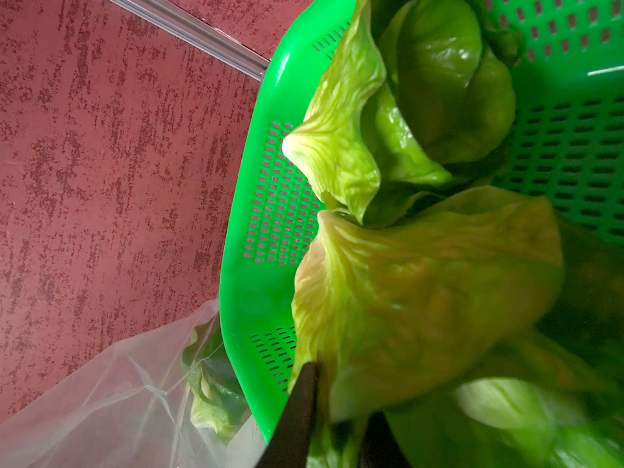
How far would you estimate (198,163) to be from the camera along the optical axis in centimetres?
56.9

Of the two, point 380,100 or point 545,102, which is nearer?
point 380,100

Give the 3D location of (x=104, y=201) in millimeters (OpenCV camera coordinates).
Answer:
(-373, -56, 497)

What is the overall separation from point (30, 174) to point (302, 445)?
0.599 m

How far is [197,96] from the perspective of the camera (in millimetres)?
545

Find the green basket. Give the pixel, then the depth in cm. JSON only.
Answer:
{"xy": [249, 284], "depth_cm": 26.9}

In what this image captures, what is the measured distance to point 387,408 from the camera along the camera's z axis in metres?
0.070

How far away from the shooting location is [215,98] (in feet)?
1.847

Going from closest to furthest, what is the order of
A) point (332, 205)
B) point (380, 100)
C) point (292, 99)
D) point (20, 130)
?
point (380, 100) → point (332, 205) → point (292, 99) → point (20, 130)

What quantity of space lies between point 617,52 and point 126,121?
2.037 ft

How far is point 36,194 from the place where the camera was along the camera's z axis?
450 millimetres

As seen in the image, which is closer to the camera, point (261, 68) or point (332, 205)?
point (332, 205)

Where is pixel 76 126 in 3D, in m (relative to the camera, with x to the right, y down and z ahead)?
(-0.392, -0.167, 0.460)

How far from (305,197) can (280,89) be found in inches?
3.91

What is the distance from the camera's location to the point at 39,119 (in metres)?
0.437

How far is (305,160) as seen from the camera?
5.55 inches

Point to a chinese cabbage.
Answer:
(423,304)

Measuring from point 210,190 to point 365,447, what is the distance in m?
0.594

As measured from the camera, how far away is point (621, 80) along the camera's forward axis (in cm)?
11.5
